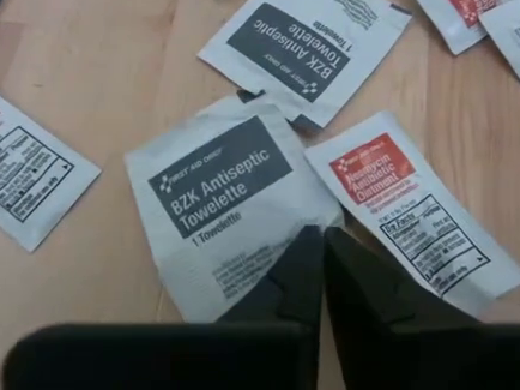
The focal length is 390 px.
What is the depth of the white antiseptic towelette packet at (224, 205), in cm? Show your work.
Actual span ≈ 4.4 cm
Opposite edges: (151, 249), (304, 157)
Span in the image = sqrt((304 - 151)^2 + (249 - 157)^2) = 179 px
Depth = focal length * actual span / span in the image = 390 * 4.4 / 179 = 9.6 cm
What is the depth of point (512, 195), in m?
0.094
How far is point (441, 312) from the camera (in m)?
0.061
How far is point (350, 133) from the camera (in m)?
0.099
